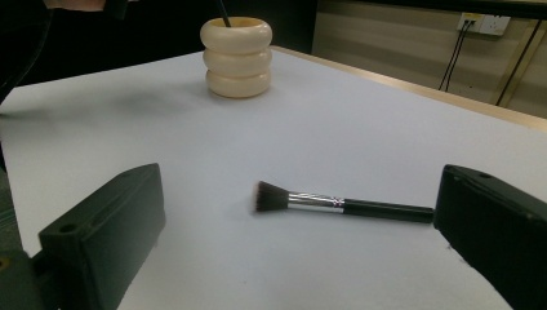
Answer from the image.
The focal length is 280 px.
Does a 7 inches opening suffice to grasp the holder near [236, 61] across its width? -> yes
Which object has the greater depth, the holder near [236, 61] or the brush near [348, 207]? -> the holder
